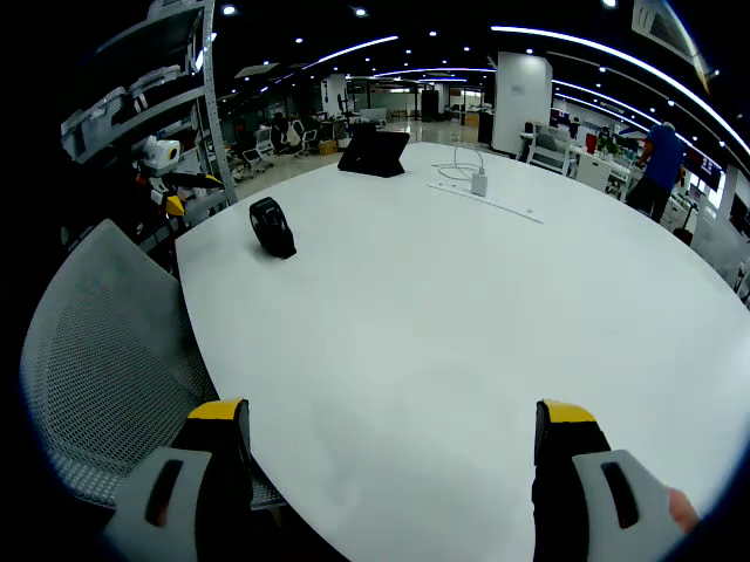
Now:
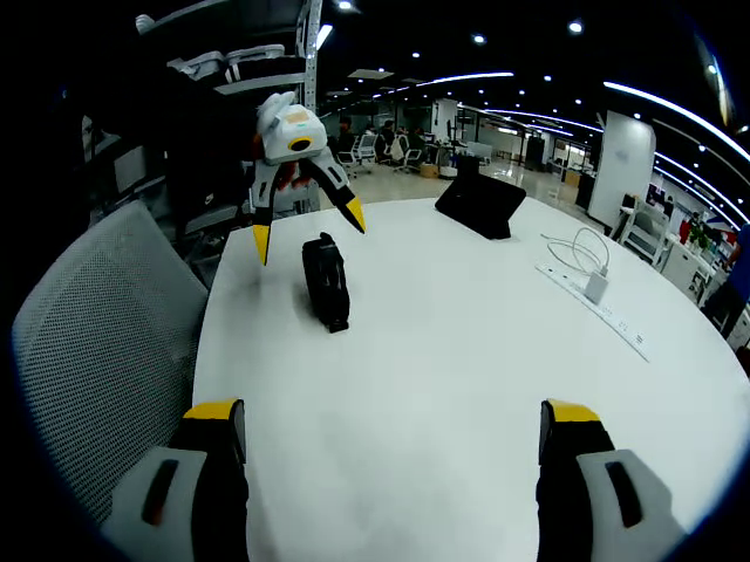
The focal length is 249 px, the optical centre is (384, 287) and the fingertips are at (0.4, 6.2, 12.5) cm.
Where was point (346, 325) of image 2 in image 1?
[294, 250]
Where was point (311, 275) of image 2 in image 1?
[260, 225]
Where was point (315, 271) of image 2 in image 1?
[262, 222]
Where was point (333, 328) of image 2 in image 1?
[285, 257]
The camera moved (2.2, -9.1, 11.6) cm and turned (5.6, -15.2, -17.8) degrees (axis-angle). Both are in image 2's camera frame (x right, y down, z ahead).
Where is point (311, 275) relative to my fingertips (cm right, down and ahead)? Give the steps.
Match in image 1: (260, 225)
Lens distortion: too large to triangulate
Depth by eye ≈ 28.3 cm
Right of the camera ≈ -8.6 cm
Down from the camera ≈ -1.4 cm
From the fingertips = (right, down, depth) − fingertips = (-8.6, -1.4, 28.3) − (0.4, 6.2, 12.5) = (-9.0, -7.6, 15.8) cm
Between the fingers? no
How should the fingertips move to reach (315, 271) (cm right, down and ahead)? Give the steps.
Match in image 1: (262, 222)
Lens distortion: too large to triangulate
Depth by eye ≈ 27.6 cm
Right of the camera ≈ -7.9 cm
Down from the camera ≈ -1.9 cm
From the fingertips = (right, down, depth) − fingertips = (-7.9, -1.9, 27.6) − (0.4, 6.2, 12.5) = (-8.3, -8.1, 15.1) cm
Between the fingers? no
